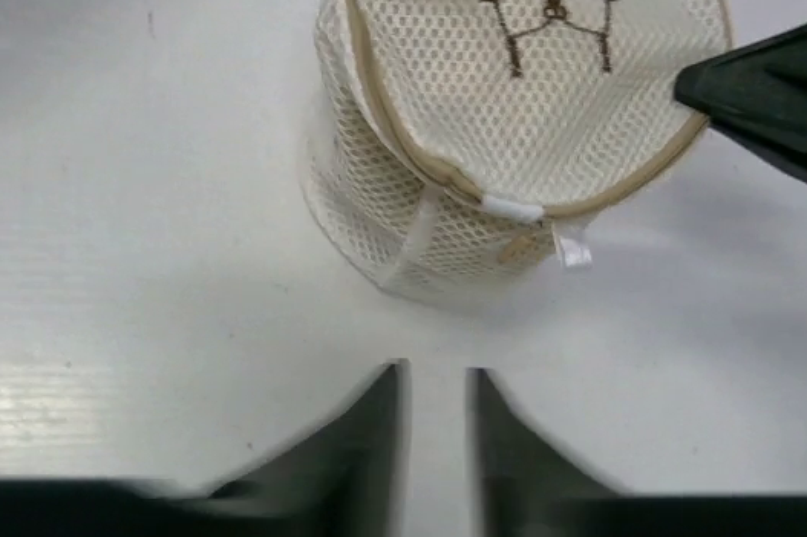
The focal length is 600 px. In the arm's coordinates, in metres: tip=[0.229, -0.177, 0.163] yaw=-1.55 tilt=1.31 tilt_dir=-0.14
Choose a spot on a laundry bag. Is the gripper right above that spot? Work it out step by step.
Laundry bag: at (501, 69)
Spot straight below the gripper: (280, 454)
Gap right in the picture ≈ 0.030 m
Gap up in the picture ≈ 0.123 m
Picture right, in the arm's axes = (cos(yaw), sin(yaw)) = (cos(-1.55), sin(-1.55)) = (0.021, -1.000)
Picture up, in the arm's axes = (-sin(yaw), cos(yaw)) = (1.000, 0.021)
Move = gap right × picture right + gap up × picture up = 0.030 × (0.021, -1.000) + 0.123 × (1.000, 0.021) = (0.124, -0.027) m
Goal = tip + move = (0.229, -0.177) + (0.124, -0.027) = (0.353, -0.204) m
Length of the move = √(0.124² + (-0.027)²) = 0.127 m
Lined up (within 0.02 m)? 0.127 ≥ 0.02, so no
